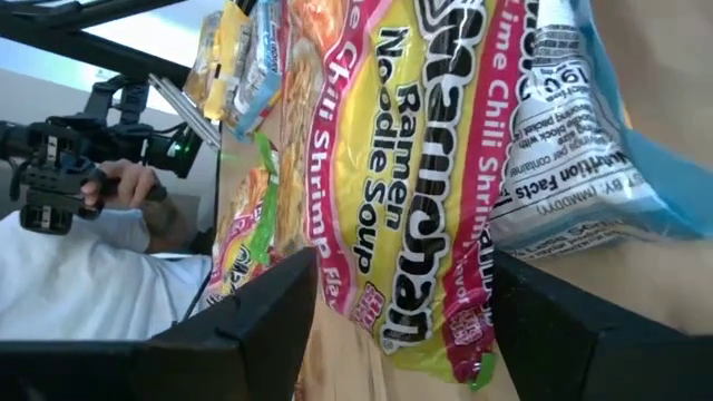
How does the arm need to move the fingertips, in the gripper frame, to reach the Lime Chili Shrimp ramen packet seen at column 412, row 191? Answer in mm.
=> The fingertips need to go 0 millimetres to the right, 29 millimetres up and 19 millimetres back.
